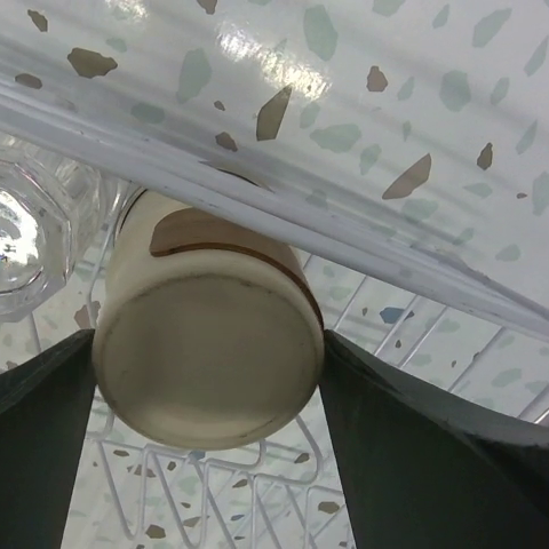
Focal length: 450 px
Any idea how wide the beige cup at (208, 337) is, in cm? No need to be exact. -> 6 cm
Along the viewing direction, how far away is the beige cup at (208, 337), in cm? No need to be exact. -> 12 cm
